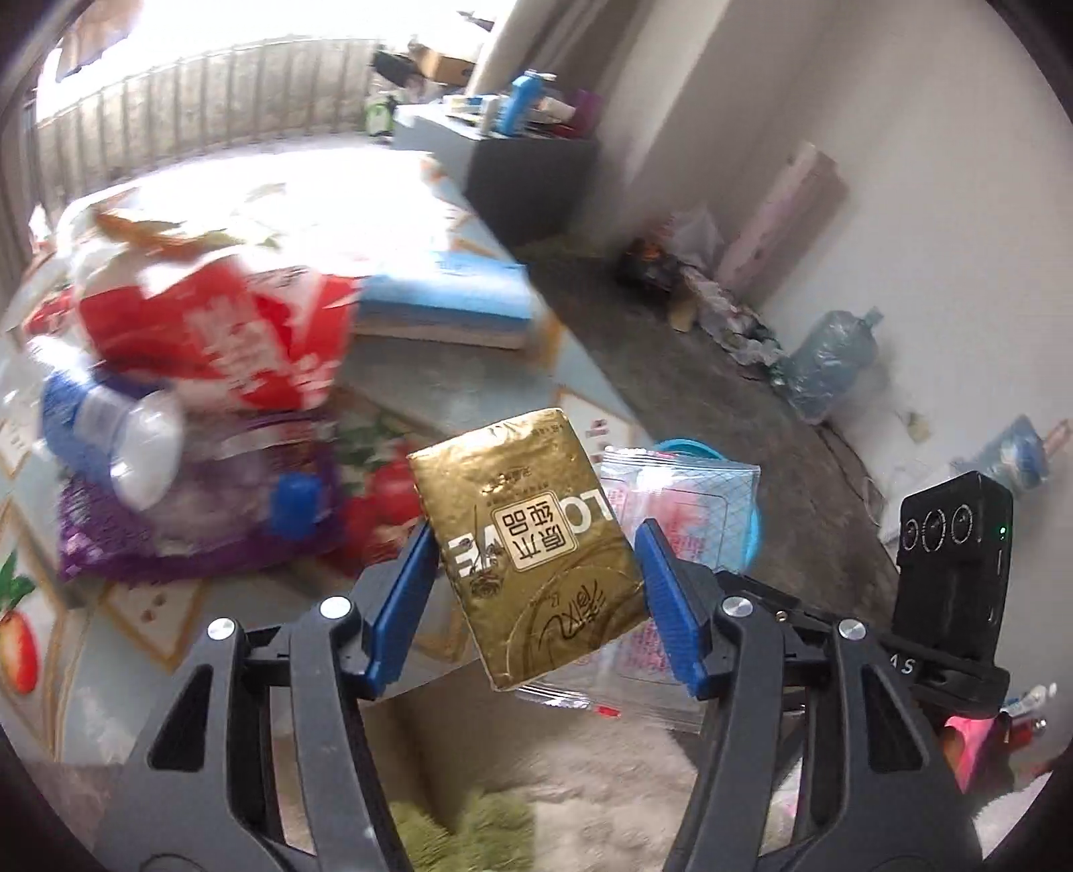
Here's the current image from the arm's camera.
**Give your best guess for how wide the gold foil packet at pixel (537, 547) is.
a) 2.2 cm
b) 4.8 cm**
b) 4.8 cm

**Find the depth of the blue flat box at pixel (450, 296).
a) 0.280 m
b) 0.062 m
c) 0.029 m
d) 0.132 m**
a) 0.280 m

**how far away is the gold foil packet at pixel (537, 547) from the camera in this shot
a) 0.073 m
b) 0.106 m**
b) 0.106 m

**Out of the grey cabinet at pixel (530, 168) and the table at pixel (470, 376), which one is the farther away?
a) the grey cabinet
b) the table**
a) the grey cabinet

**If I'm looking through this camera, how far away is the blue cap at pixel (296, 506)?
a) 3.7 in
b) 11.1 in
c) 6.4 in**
c) 6.4 in

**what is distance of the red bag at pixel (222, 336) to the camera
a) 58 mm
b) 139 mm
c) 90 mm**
b) 139 mm

